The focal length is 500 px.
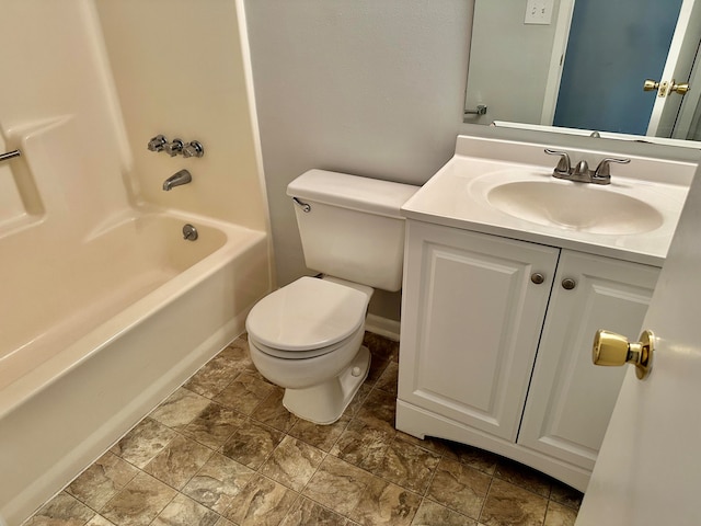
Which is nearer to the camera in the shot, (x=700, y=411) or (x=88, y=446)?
(x=700, y=411)

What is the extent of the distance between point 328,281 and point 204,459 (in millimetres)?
735

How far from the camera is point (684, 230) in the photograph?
589 mm

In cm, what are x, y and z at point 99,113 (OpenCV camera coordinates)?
(-110, -65, 217)

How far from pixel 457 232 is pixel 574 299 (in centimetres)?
32

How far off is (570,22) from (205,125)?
54.8 inches

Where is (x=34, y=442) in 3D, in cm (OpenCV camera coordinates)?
(-91, 51, 143)

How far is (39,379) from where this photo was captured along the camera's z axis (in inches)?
55.1

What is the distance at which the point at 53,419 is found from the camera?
4.78ft

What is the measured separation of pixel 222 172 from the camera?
213 centimetres

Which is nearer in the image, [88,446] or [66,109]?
[88,446]

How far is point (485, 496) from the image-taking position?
1.51 m

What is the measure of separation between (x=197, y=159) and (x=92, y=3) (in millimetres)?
719

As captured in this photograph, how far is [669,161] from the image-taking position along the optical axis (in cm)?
137

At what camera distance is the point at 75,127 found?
2084 millimetres

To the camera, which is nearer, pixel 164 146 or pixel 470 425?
pixel 470 425

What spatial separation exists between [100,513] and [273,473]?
0.51 meters

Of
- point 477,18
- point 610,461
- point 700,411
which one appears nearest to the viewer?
point 700,411

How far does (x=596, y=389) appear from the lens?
1.28 meters

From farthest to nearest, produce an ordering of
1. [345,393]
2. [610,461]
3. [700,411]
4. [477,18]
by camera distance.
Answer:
[345,393], [477,18], [610,461], [700,411]

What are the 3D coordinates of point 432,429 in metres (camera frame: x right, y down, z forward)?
(0.27, 0.55, 1.64)

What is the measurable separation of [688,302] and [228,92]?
1.77m

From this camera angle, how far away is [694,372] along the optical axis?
0.49m
